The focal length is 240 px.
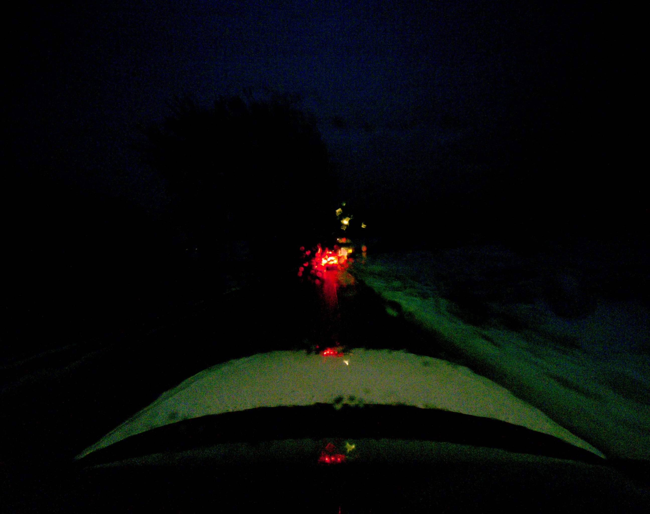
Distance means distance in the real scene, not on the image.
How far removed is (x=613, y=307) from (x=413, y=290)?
5.18 meters

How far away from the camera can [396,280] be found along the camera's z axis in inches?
571

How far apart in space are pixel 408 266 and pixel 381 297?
23329 millimetres

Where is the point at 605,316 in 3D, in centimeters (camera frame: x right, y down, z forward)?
(630, 137, 554)

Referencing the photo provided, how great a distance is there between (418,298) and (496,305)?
2194mm

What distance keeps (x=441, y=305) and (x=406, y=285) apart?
15.5ft

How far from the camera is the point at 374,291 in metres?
9.57

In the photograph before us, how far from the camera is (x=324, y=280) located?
14650 millimetres

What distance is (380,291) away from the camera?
978 centimetres

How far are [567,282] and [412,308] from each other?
8.05 metres

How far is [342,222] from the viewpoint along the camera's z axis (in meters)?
50.0

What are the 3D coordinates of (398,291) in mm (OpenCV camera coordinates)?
(2572, 1308, 9070)

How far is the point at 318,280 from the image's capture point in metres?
14.6

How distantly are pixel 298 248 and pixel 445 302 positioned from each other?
44547mm

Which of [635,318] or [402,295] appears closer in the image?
[635,318]

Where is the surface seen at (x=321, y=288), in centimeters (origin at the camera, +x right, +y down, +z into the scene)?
(-38, 147, 1112)

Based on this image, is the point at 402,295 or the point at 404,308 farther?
the point at 402,295

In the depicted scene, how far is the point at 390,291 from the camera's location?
30.0 feet

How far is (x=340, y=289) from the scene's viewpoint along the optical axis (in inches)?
416

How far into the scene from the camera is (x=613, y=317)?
546 cm
